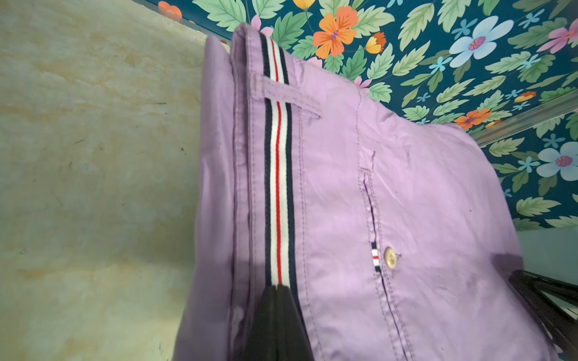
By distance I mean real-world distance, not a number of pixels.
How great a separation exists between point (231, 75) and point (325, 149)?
7.3 centimetres

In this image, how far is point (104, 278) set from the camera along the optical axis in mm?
168

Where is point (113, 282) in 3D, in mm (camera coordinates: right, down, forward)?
(-143, 81, 170)

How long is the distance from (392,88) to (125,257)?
54.3cm

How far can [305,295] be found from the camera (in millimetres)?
107

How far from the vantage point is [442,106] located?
1.685 feet

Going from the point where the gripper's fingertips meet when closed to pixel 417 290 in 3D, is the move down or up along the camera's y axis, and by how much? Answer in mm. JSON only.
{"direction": "down", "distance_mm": 24}

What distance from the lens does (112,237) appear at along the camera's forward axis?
179mm

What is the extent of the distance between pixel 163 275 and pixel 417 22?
1.626 feet

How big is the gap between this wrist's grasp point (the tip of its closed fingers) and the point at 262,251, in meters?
0.021

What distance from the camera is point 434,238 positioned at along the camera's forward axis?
0.601 feet

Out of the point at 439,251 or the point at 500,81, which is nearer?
the point at 439,251

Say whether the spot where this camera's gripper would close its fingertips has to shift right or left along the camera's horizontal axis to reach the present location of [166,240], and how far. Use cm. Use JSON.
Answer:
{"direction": "left", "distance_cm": 11.4}

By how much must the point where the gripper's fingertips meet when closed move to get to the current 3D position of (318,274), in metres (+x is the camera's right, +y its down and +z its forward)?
(0.019, -0.001, 0.017)

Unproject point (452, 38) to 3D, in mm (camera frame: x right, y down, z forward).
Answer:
(308, -240, 365)

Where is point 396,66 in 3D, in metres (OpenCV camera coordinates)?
(0.230, -0.216, 0.409)

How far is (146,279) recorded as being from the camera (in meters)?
0.180

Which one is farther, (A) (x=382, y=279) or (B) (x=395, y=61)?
(B) (x=395, y=61)

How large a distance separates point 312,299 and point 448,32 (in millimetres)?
479

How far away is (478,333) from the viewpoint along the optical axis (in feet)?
0.509

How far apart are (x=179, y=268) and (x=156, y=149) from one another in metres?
0.119

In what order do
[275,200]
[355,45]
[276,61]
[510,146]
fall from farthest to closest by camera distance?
[510,146] → [355,45] → [276,61] → [275,200]

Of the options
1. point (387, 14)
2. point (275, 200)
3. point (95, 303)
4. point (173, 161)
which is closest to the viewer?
point (275, 200)

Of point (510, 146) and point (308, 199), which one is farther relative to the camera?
point (510, 146)

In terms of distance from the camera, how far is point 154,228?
0.196 metres

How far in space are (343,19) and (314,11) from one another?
0.051 metres

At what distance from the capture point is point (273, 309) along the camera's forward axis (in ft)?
0.253
